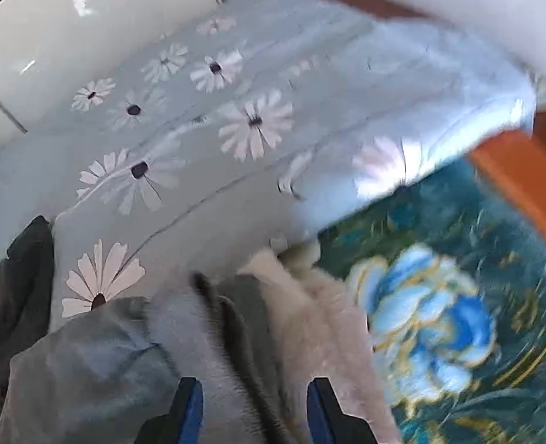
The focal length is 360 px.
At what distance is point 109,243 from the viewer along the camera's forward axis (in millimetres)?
549

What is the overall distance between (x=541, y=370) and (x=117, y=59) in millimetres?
1563

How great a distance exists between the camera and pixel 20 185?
865 millimetres

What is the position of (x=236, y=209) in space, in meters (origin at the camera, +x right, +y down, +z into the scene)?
(-0.049, -0.017, 0.488)

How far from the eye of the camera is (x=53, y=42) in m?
1.09

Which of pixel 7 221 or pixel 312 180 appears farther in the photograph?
pixel 7 221

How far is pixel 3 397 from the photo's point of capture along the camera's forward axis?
0.44 m

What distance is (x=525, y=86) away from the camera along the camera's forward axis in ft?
1.51

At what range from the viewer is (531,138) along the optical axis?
467 millimetres

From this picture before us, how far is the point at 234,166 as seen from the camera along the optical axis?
544 millimetres

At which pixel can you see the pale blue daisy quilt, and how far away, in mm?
(194, 139), 633 mm

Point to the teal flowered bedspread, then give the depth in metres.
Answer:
(517, 361), 0.304 metres

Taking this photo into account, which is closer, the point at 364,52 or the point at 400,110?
the point at 400,110

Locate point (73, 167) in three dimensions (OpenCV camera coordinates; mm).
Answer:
(-481, -153, 782)

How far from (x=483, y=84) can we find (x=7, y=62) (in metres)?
1.53

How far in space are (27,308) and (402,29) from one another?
87.6 centimetres

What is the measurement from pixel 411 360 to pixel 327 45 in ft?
2.03

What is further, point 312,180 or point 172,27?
point 172,27

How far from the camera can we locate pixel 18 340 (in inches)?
18.78
